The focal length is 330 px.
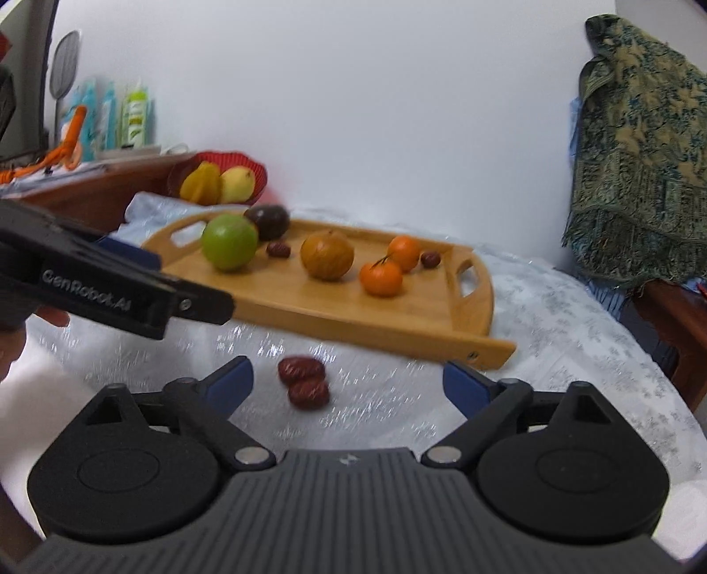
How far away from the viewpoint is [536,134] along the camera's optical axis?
0.612 m

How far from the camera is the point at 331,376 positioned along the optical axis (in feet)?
0.711

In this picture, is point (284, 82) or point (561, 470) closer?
point (561, 470)

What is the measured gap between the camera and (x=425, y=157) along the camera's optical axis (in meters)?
0.691

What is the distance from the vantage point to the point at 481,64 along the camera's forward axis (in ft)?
1.892

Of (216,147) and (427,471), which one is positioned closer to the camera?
(427,471)

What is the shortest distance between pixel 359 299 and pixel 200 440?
24.8cm

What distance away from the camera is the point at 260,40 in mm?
635

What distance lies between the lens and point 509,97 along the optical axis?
59.4 centimetres

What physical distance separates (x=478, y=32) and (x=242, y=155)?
0.634 meters

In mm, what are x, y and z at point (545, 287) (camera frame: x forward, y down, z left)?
(432, 7, -291)

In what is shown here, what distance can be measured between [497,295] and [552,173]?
48.4 cm

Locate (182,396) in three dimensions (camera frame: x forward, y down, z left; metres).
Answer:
(0.077, 0.031, 0.045)

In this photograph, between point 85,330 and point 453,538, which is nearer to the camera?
point 453,538

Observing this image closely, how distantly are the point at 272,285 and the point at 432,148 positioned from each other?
54.0 cm

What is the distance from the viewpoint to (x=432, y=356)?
9.22 inches

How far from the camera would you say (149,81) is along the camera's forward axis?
712 millimetres
